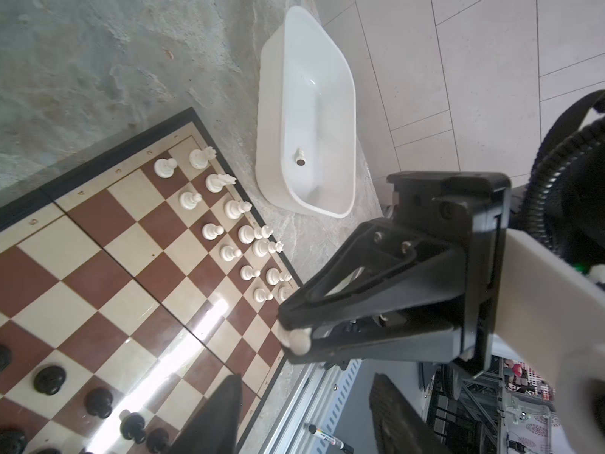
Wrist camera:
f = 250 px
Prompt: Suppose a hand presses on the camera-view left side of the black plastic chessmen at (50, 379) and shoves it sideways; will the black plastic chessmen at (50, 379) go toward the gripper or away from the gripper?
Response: Toward the gripper

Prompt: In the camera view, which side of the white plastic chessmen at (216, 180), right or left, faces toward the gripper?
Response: Right

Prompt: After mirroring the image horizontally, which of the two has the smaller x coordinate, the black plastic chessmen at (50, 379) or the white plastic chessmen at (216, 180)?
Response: The white plastic chessmen

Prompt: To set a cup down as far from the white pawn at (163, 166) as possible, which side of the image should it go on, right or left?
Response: Right

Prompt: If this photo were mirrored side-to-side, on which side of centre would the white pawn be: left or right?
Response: Right

